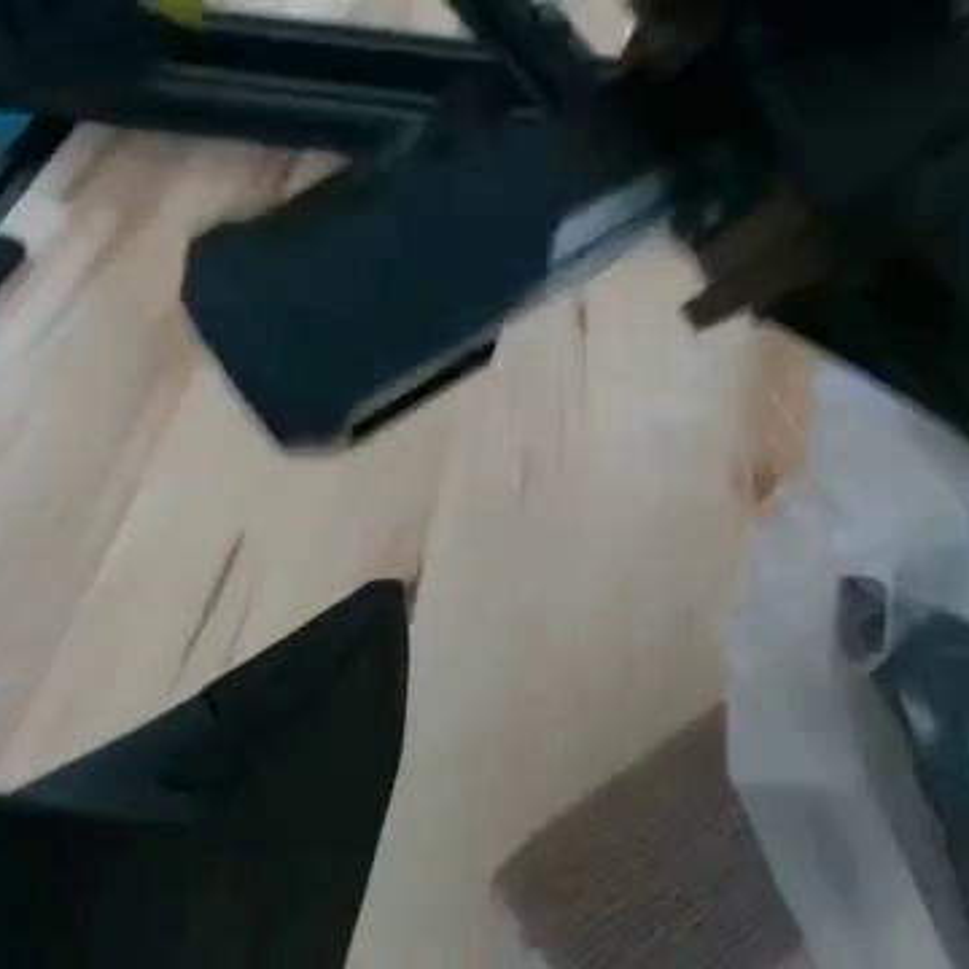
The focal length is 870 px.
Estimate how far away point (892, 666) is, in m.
0.092
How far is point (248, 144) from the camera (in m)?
0.337
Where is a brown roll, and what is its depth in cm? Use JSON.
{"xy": [644, 849], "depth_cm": 19.4}
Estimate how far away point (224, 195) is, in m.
0.318
